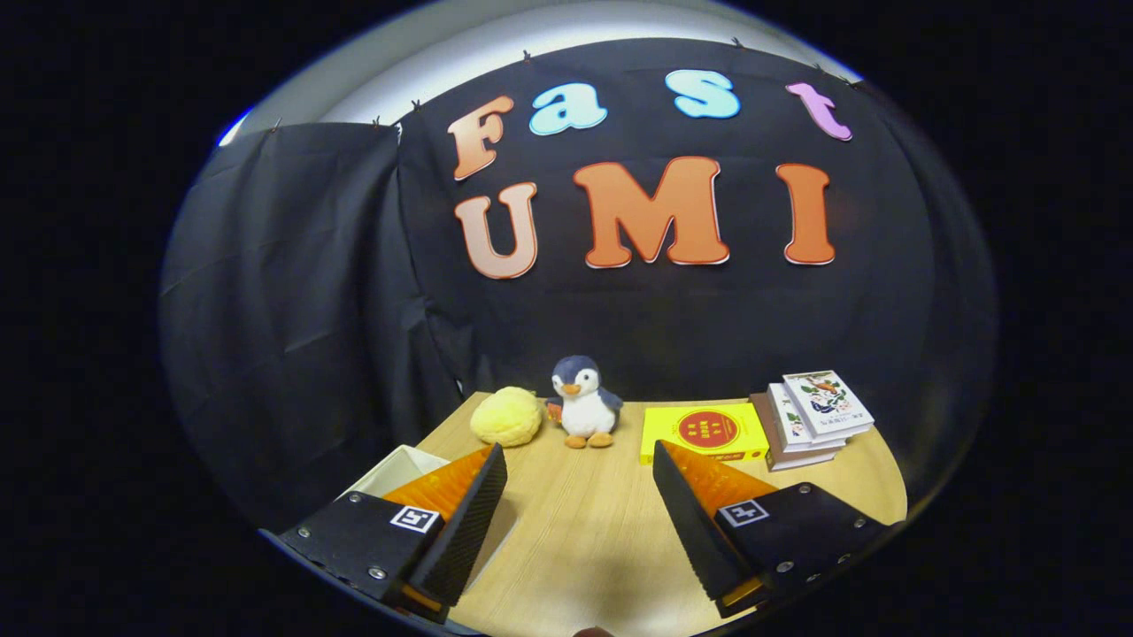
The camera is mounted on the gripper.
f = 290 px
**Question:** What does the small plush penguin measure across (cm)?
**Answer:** 12.5

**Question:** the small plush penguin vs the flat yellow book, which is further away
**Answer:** small plush penguin

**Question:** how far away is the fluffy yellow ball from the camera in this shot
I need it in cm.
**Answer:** 60.1

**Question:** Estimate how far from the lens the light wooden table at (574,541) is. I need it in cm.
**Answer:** 34.7

